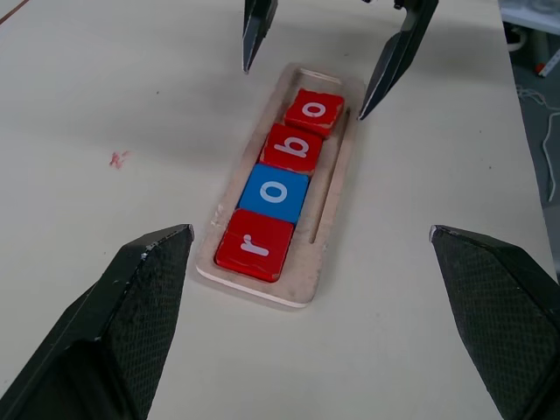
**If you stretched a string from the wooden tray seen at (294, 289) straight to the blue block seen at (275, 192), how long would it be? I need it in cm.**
5.3 centimeters

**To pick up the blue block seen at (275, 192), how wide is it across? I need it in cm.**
3.1 centimeters

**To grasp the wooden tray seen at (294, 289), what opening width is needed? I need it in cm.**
5.9 centimeters

